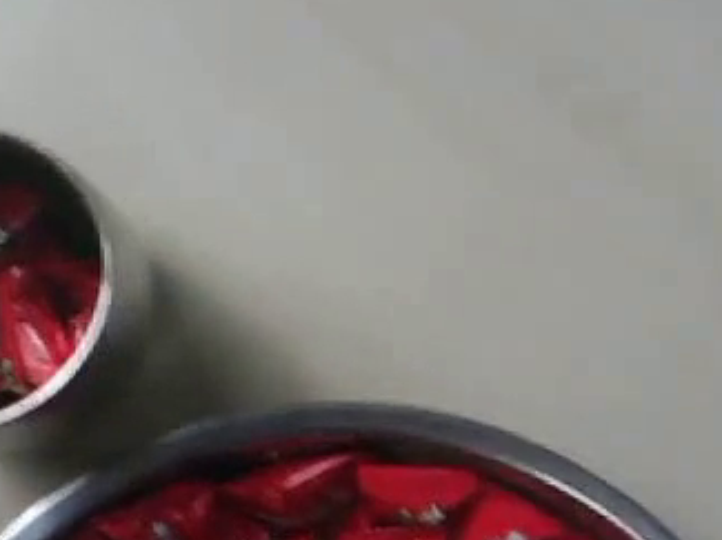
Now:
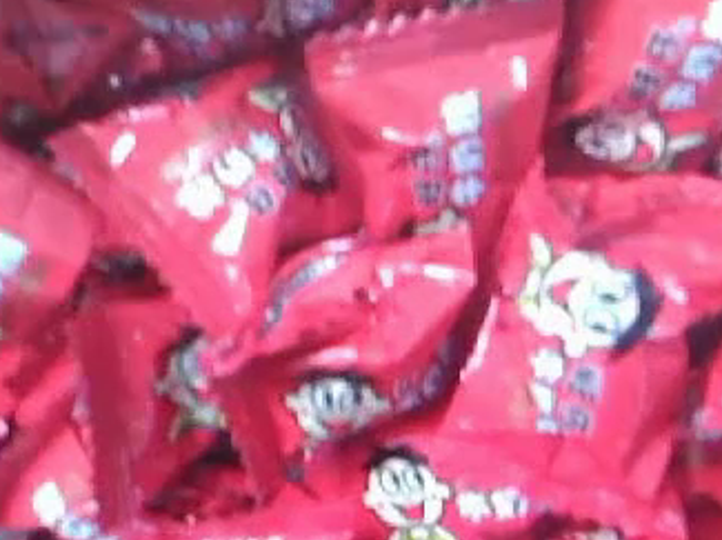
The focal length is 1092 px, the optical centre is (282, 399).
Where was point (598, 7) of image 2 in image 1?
[463, 528]
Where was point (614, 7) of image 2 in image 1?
[469, 529]
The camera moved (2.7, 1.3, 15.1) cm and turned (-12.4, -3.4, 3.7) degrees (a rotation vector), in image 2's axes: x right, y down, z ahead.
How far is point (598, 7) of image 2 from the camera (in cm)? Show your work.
In image 1: (463, 528)
Lens distortion: small
With the camera's turn undone = (463, 528) rotated by (12.4, 3.4, -3.7) degrees = (531, 277)
Disparity in y = 277 - 7 = 270 px
Pixels from centre = 277 - 399 = -122 px
Depth = (focal length × move down - pixels from centre × move ahead) / disparity = (1092 × 1.3 - (-122) × 15.1) / 270 = (1419.6 - (-1842.2)) / 270 = 3261.8 / 270 = 12.1 cm
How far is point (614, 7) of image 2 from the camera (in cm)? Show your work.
In image 1: (469, 529)
Lens distortion: small
With the camera's turn undone = (469, 529) rotated by (12.4, 3.4, -3.7) degrees = (537, 277)
Disparity in y = 277 - 7 = 270 px
Pixels from centre = 277 - 399 = -122 px
Depth = (focal length × move down - pixels from centre × move ahead) / disparity = (1092 × 1.3 - (-122) × 15.1) / 270 = (1419.6 - (-1842.2)) / 270 = 3261.8 / 270 = 12.1 cm
